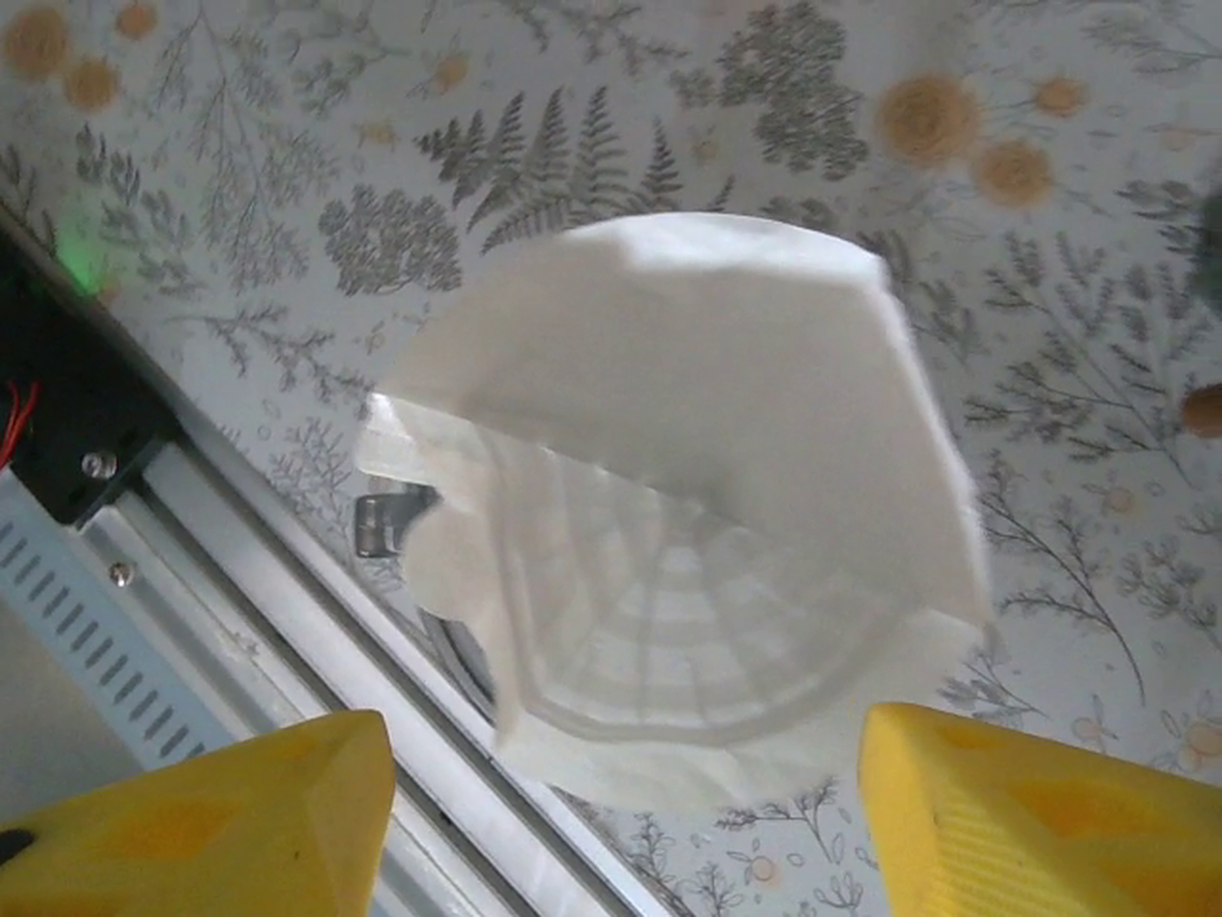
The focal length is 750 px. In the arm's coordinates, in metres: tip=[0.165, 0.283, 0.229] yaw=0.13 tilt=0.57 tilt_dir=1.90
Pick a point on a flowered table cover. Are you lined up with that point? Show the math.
Flowered table cover: pixel (273, 180)
Where the gripper would land: (660, 667)
Offset right in the picture: about -0.190 m
Offset up in the picture: about 0.199 m
Picture right, in the arm's axes = (cos(yaw), sin(yaw)) = (cos(0.13), sin(0.13)) = (0.992, 0.130)
Picture up, in the arm's axes = (-sin(yaw), cos(yaw)) = (-0.130, 0.992)
Move = offset right * picture right + offset up * picture up = -0.190 * (0.992, 0.130) + 0.199 * (-0.130, 0.992) = (-0.214, 0.173) m
Goal = tip + move = (0.165, 0.283) + (-0.214, 0.173) = (-0.049, 0.456) m
Length of the move = sqrt((-0.214)^2 + 0.173^2) = 0.275 m
Lined up (within 0.02 m)? 0.275 >= 0.02, so no
